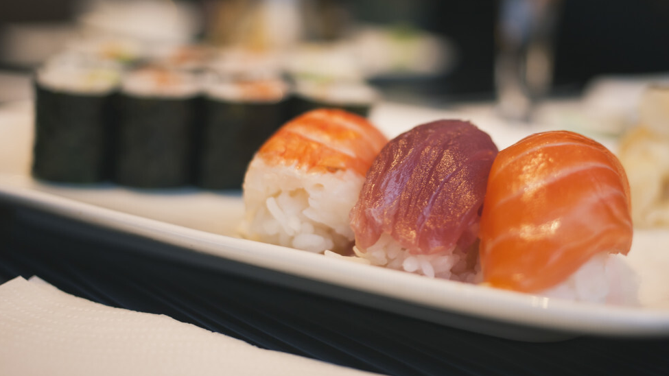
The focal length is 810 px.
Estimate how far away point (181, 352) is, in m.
0.157
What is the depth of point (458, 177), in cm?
19.3
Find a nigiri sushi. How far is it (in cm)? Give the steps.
Location: (557, 219)
Endpoints: (538, 133), (576, 298)
Size in pixels = √((576 − 538)² + (298 − 133)²) = 169 px
True size ≈ 3.7 cm
Depth = focal length × true size ÷ size in pixels = 810 × 3.7 ÷ 169 = 17.7 cm
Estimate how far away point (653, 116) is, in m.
0.264
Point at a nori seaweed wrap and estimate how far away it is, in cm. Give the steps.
Location: (73, 122)
Endpoints: (68, 182), (79, 62)
Size in pixels = √((79 − 68)² + (182 − 62)²) = 121 px
True size ≈ 3.9 cm
Depth = focal length × true size ÷ size in pixels = 810 × 3.9 ÷ 121 = 26.1 cm
